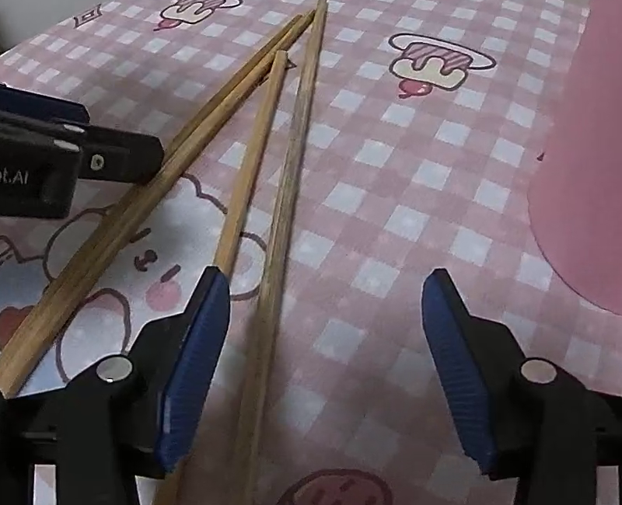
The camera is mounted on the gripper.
The z-distance from the camera to point <554, 287> is 0.144 m.
As far as I can tell, point <90, 266> is 0.161 m from the camera.
From point <554, 287> to point <466, 411> it is 0.079 m.
From point <90, 266> to point <191, 55> it is 0.128 m.
From point <291, 70> to point <43, 307> it is 0.151 m.
Of point <291, 70> and point <43, 307>, the shallower in depth is point <43, 307>.
Between point <466, 411> and point <191, 55>, the greater distance from the camera belongs to point <191, 55>.
